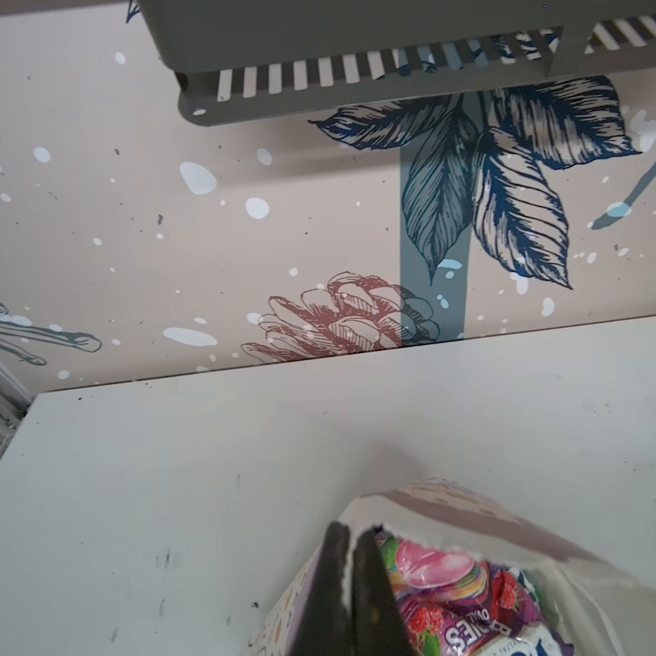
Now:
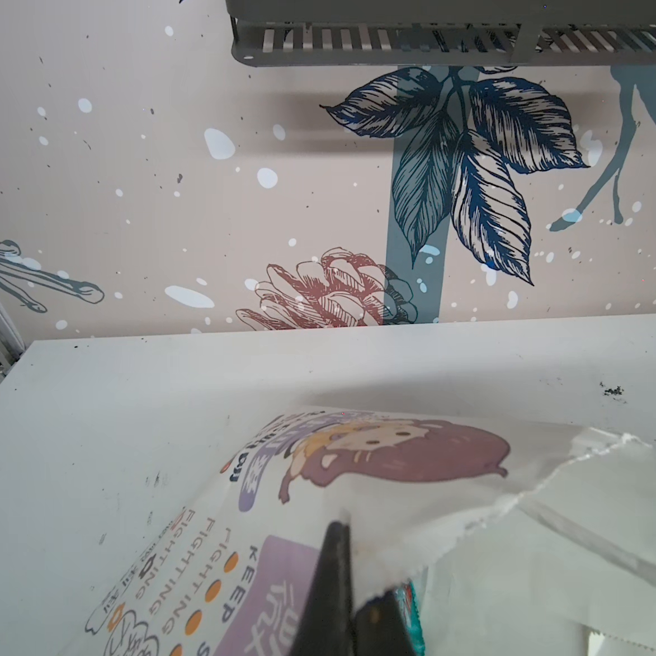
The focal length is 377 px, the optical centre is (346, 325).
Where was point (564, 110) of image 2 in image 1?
[610, 90]
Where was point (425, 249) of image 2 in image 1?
[444, 264]
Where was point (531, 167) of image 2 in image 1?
[567, 161]
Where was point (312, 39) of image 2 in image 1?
[281, 75]
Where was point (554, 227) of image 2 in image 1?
[597, 225]
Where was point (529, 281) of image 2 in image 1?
[567, 285]
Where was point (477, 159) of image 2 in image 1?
[501, 159]
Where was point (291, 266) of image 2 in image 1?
[295, 296]
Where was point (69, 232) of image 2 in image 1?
[53, 287]
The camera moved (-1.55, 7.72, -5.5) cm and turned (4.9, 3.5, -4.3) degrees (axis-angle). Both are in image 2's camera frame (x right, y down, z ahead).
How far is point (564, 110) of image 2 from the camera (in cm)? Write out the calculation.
In image 1: (610, 90)
Lens distortion: small, but non-square pixels can throw off triangulation
Estimated depth: about 43.6 cm
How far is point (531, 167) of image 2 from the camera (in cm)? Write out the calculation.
In image 1: (567, 161)
Lens distortion: small, but non-square pixels can throw off triangulation
Estimated depth: about 47.2 cm
